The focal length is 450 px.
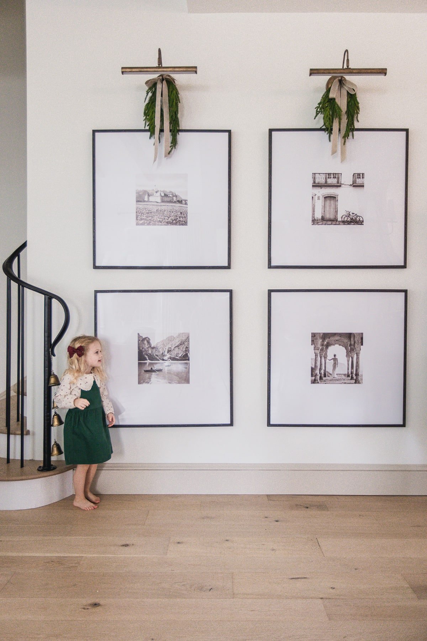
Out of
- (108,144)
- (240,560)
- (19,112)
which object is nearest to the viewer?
(240,560)

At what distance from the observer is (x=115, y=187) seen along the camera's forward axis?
2457 mm

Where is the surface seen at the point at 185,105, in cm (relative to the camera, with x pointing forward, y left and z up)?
(246, 16, 118)

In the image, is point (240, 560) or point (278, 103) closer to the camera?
point (240, 560)

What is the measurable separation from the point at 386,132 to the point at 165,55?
128 cm

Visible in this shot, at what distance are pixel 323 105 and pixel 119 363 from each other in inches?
69.9

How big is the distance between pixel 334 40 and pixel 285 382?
6.20ft

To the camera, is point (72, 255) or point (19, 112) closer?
point (72, 255)

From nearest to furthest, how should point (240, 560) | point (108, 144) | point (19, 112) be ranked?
point (240, 560) < point (108, 144) < point (19, 112)

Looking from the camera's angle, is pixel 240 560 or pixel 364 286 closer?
pixel 240 560

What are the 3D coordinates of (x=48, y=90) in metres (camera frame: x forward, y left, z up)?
(2.45, 0.90, 1.26)

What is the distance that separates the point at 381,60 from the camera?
244cm

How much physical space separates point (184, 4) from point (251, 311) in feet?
5.57

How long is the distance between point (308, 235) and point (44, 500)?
202 cm

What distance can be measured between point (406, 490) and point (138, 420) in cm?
156

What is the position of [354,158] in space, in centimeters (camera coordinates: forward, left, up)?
(245, -78, 89)

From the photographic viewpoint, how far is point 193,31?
7.94ft

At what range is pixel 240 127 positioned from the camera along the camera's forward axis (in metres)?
2.46

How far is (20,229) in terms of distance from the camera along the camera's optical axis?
348 centimetres

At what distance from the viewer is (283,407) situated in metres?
2.51

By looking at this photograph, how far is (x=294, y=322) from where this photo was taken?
2.50m

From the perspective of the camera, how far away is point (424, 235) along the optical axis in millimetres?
2494

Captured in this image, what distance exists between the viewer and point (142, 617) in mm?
1554
